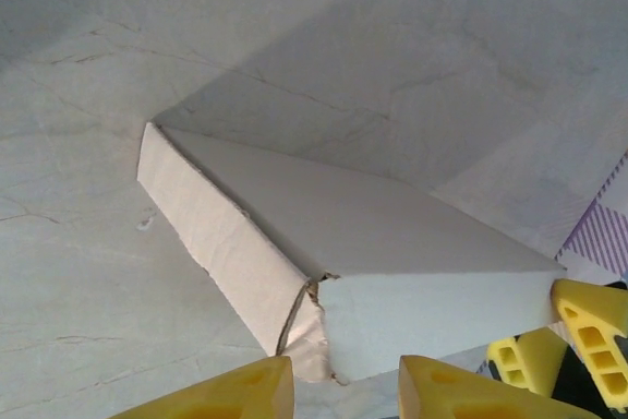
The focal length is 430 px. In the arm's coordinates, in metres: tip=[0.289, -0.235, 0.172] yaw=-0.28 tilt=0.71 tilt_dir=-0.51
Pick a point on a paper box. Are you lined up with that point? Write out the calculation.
Paper box: at (350, 270)
Going straight down, the gripper lands at: (284, 315)
Gap right in the image ~ 0.022 m
Gap up in the image ~ 0.003 m
Image right, in the arm's axes = (cos(yaw), sin(yaw)) = (cos(-0.28), sin(-0.28)) = (0.961, -0.276)
Image up, in the arm's axes = (-sin(yaw), cos(yaw)) = (0.276, 0.961)
Move = gap right * image right + gap up * image up = 0.022 * (0.961, -0.276) + 0.003 * (0.276, 0.961) = (0.022, -0.003) m
New position = tip + move = (0.289, -0.235) + (0.022, -0.003) = (0.311, -0.238) m
Distance to move = sqrt(0.022**2 + (-0.003)**2) = 0.022 m
Lined up (within 0.02 m)? 0.022 >= 0.02, so no
